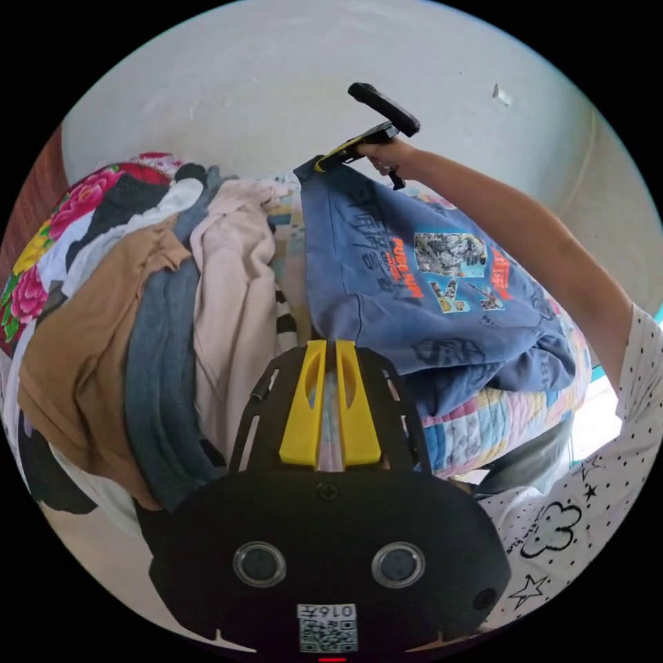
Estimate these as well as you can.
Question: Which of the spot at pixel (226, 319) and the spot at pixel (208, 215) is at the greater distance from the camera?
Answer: the spot at pixel (208, 215)

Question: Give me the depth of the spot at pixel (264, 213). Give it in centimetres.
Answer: approximately 42.8 centimeters

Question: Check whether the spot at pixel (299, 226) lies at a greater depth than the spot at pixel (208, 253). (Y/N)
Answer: Y

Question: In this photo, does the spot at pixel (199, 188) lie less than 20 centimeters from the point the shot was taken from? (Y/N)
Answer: N

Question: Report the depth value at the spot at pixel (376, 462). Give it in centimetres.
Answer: approximately 5.9 centimeters

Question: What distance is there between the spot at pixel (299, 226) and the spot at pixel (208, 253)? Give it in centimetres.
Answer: approximately 26.0 centimeters

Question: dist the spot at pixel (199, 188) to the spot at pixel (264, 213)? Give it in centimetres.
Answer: approximately 19.6 centimeters

